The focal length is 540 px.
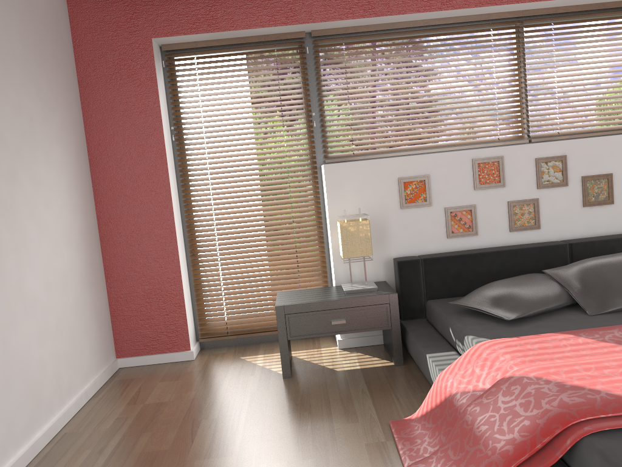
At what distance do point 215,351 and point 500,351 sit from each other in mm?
2133

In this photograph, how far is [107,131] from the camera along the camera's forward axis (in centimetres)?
346

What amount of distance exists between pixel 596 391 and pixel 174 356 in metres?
2.65

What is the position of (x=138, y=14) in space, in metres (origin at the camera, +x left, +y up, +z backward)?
(1.09, 1.38, -3.40)

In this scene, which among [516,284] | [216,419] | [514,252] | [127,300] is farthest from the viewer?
[127,300]

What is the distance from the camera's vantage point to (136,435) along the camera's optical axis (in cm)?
254

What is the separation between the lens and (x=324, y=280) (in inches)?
148

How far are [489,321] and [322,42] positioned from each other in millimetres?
2142

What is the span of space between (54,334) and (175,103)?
168cm

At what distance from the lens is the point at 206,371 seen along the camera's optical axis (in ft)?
11.0

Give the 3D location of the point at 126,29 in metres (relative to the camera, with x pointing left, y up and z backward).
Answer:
(1.17, 1.29, -3.41)

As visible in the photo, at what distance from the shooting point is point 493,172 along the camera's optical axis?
3458mm

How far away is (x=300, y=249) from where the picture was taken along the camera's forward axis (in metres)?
3.76

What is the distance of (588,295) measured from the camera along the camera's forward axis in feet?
8.98

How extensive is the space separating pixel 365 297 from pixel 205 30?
6.40 feet

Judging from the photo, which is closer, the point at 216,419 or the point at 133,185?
the point at 216,419

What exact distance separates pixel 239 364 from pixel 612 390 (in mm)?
2255

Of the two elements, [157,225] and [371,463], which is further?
[157,225]

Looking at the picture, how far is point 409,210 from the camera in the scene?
11.4 feet

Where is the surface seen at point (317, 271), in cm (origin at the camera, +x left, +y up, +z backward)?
(-5, -27, -383)

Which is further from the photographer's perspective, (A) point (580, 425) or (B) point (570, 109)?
(B) point (570, 109)

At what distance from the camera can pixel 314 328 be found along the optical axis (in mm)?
3073

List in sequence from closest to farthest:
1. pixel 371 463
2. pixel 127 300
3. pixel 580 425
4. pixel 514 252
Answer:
1. pixel 580 425
2. pixel 371 463
3. pixel 514 252
4. pixel 127 300
